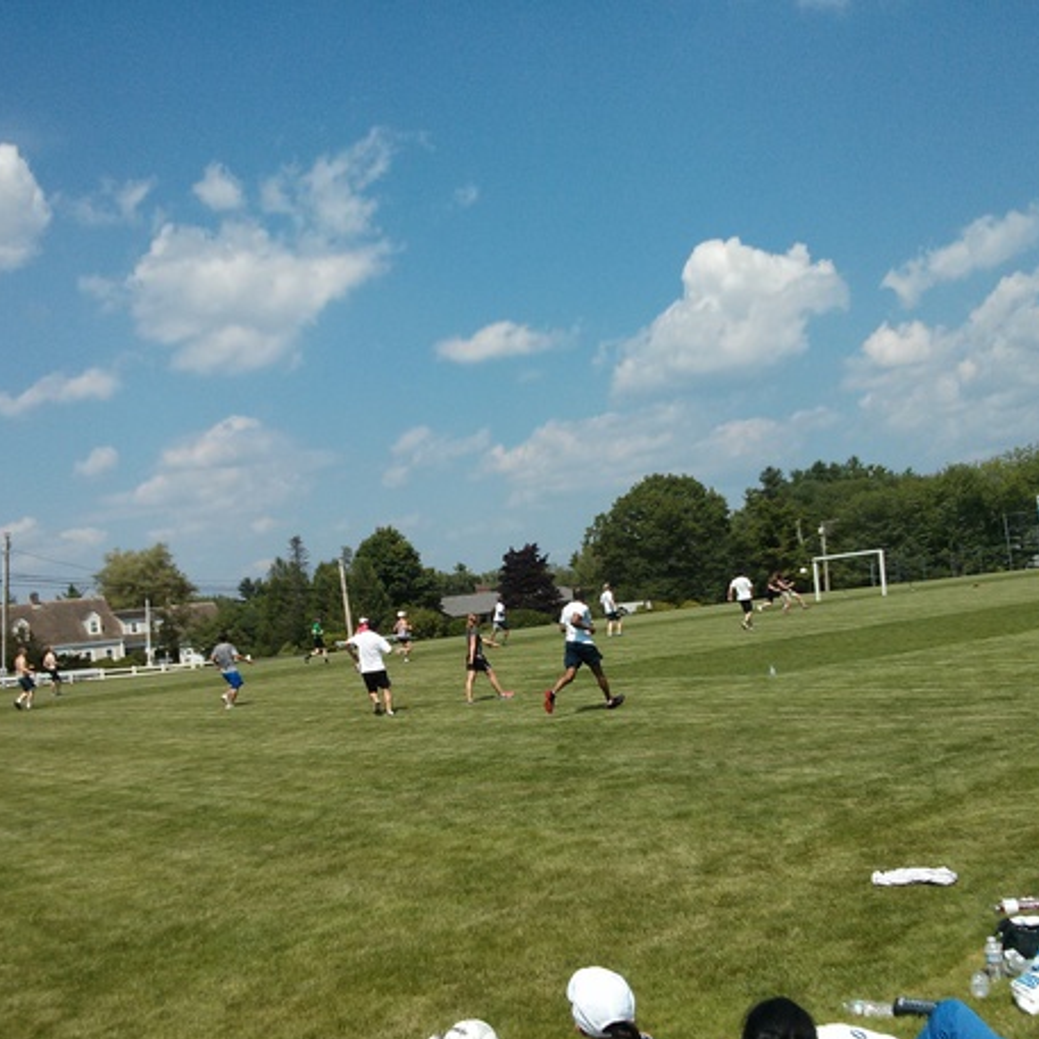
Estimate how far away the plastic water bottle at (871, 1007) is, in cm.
520.3
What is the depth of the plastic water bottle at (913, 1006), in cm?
507.8
